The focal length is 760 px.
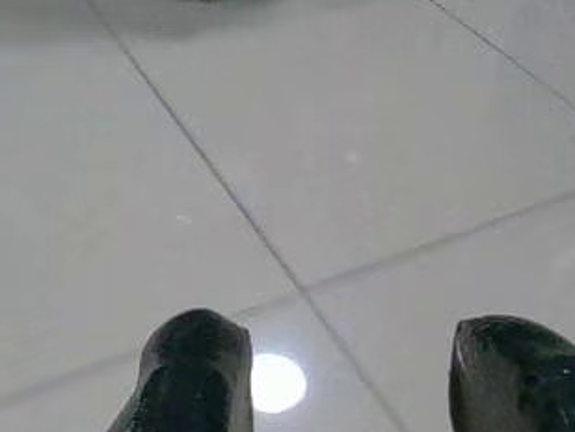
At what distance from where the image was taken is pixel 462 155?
0.989 m

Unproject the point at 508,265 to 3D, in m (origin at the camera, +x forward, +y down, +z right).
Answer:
(0.857, 0.057, 0.250)

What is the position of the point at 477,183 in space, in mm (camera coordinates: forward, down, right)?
(951, -39, 236)

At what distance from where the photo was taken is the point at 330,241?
866mm

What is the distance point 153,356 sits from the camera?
0.081 m

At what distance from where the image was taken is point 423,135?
101.6cm

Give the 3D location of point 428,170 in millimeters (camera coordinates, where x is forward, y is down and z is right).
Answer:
(963, -56, 177)

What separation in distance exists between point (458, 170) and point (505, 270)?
0.168 m

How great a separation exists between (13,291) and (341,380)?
0.353 metres

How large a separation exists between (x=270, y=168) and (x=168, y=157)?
127 mm

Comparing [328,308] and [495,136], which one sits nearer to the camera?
[328,308]

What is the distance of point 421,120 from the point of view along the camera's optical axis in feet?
3.412

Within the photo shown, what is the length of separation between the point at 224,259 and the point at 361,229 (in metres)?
0.165

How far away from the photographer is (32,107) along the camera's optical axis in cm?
100.8

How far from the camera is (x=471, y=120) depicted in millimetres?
1048

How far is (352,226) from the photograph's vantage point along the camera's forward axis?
885 millimetres

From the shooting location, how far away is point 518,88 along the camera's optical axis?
111.5cm

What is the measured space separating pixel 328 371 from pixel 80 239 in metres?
0.316

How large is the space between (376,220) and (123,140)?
0.334m
